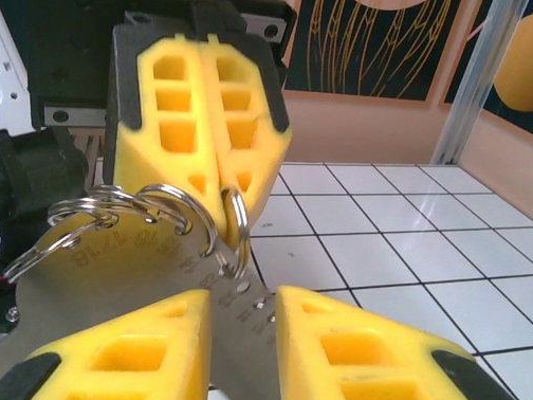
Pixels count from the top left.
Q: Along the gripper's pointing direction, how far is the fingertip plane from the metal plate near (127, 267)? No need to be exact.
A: About 1 centimetre along the axis.
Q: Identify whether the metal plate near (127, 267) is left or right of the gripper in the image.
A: Pretty sure it's left.
